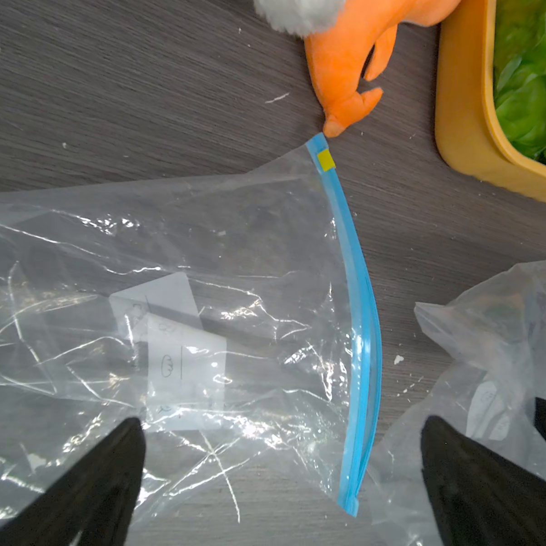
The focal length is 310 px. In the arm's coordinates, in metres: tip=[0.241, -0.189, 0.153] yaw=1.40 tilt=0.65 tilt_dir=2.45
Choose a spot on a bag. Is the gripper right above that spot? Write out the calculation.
Bag: at (39, 315)
Spot straight below the gripper: (210, 351)
Gap right in the picture ≈ -0.106 m
Gap up in the picture ≈ 0.028 m
Picture right, in the arm's axes = (cos(yaw), sin(yaw)) = (cos(1.40), sin(1.40)) = (0.170, 0.985)
Picture up, in the arm's axes = (-sin(yaw), cos(yaw)) = (-0.985, 0.170)
Move = gap right * picture right + gap up * picture up = -0.106 * (0.170, 0.985) + 0.028 * (-0.985, 0.170) = (-0.046, -0.100) m
Goal = tip + move = (0.241, -0.189) + (-0.046, -0.100) = (0.195, -0.289) m
Length of the move = sqrt((-0.046)^2 + (-0.100)^2) = 0.110 m
Lined up (within 0.02 m)? 0.110 >= 0.02, so no
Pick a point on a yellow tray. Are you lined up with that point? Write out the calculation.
Yellow tray: at (476, 149)
Spot straight below the gripper: (210, 351)
Gap right in the picture ≈ 0.213 m
Gap up in the picture ≈ 0.155 m
Picture right, in the arm's axes = (cos(yaw), sin(yaw)) = (cos(1.40), sin(1.40)) = (0.170, 0.985)
Picture up, in the arm's axes = (-sin(yaw), cos(yaw)) = (-0.985, 0.170)
Move = gap right * picture right + gap up * picture up = 0.213 * (0.170, 0.985) + 0.155 * (-0.985, 0.170) = (-0.116, 0.236) m
Goal = tip + move = (0.241, -0.189) + (-0.116, 0.236) = (0.125, 0.047) m
Length of the move = sqrt((-0.116)^2 + 0.236^2) = 0.263 m
Lined up (within 0.02 m)? 0.263 >= 0.02, so no
